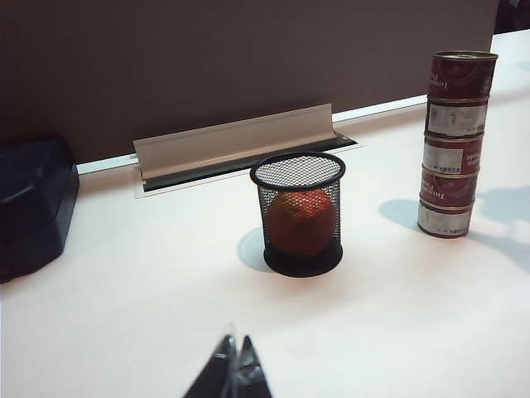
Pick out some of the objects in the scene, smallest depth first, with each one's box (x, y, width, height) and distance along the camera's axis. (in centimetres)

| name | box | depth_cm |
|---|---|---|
| red tin can | [428, 51, 70, 48] | 32.7 |
| black mesh pen holder | [250, 152, 95, 125] | 33.2 |
| red tin can | [426, 97, 63, 41] | 34.1 |
| red apple | [266, 189, 69, 67] | 34.4 |
| red tin can | [422, 133, 62, 42] | 36.3 |
| red tin can | [420, 167, 58, 40] | 38.2 |
| red tin can | [417, 199, 56, 39] | 39.7 |

